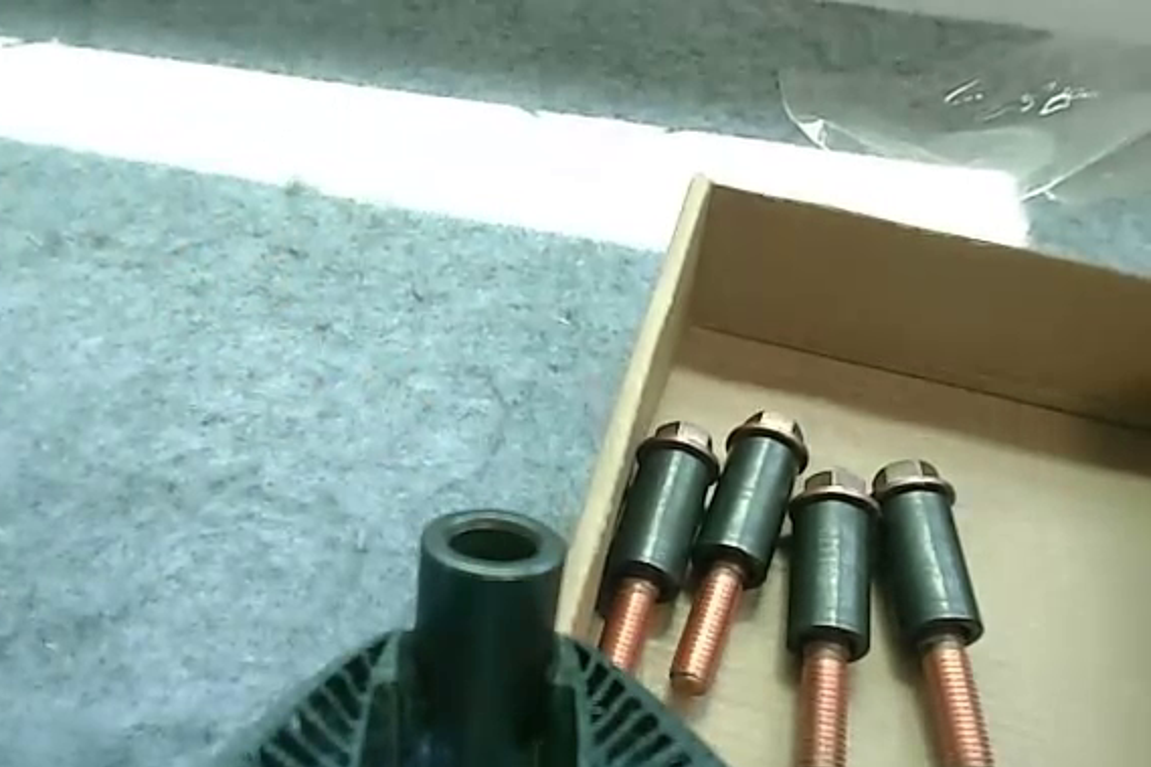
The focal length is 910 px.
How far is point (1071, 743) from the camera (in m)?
0.200
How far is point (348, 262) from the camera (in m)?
0.282
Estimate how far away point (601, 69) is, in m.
0.353
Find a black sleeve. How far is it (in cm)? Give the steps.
Location: (488, 638)
Edges: (415, 649), (550, 663)
Size in the image = √((550 − 415)² + (663 − 649)²) = 136 px
Real size ≈ 1.8 cm
Depth = focal length × real size / size in the image = 910 × 1.8 / 136 = 12.0 cm
